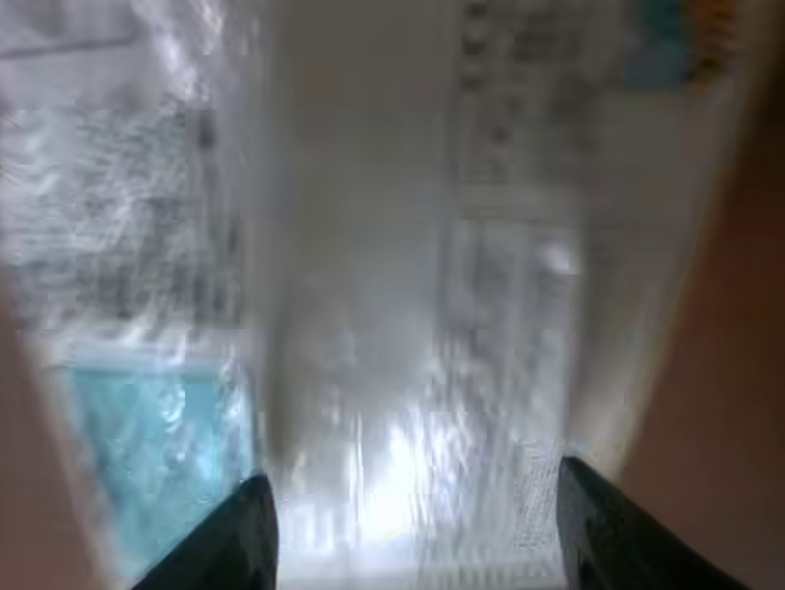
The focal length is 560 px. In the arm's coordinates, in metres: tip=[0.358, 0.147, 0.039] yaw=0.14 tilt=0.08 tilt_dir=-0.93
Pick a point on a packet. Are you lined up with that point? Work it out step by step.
Packet: at (422, 258)
Where the gripper would land: (392, 354)
Error right in the image ≈ 0.007 m
Error up in the image ≈ 0.026 m
Image right, in the arm's axes = (cos(yaw), sin(yaw)) = (cos(0.14), sin(0.14)) = (0.990, 0.140)
Image up, in the arm's axes = (-sin(yaw), cos(yaw)) = (-0.140, 0.990)
Move = error right × image right + error up × image up = 0.007 × (0.990, 0.140) + 0.026 × (-0.140, 0.990) = (0.003, 0.027) m
New position = tip + move = (0.358, 0.147) + (0.003, 0.027) = (0.361, 0.174) m
Length of the move = √(0.003² + 0.027²) = 0.027 m
Lined up (within 0.02 m)? 0.027 ≥ 0.02, so no
